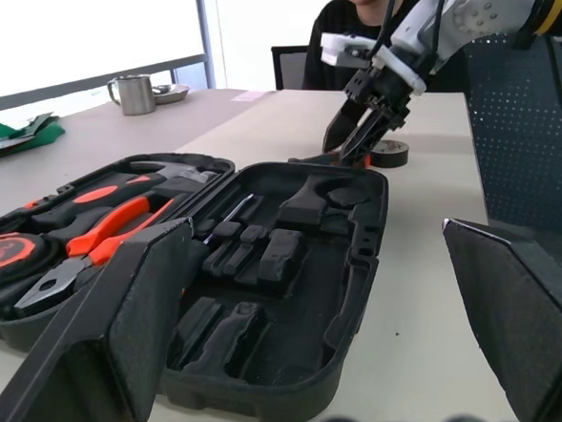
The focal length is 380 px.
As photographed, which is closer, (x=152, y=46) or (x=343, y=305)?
(x=343, y=305)

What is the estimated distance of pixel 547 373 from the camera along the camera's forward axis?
6.2 cm

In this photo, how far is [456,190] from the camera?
359mm

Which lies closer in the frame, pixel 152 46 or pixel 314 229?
pixel 314 229

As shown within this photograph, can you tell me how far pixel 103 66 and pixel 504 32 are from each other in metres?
1.053

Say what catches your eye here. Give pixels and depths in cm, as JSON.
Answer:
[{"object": "tape roll", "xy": [393, 153], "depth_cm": 41.9}]

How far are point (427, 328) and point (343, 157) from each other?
21.7cm

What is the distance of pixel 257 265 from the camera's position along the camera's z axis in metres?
0.246

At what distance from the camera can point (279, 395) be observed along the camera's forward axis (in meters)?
0.148

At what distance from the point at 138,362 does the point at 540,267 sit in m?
0.075

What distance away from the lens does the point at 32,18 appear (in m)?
0.883

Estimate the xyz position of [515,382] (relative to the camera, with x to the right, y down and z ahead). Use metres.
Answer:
(0.045, 0.033, 0.070)

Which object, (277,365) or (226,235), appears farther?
(226,235)

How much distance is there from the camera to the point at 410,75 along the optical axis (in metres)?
0.334

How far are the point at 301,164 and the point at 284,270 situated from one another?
0.154m

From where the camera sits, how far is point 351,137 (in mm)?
386

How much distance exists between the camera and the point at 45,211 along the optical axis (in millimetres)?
316

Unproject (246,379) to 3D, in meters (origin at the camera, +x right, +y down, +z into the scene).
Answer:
(-0.016, 0.078, 0.175)
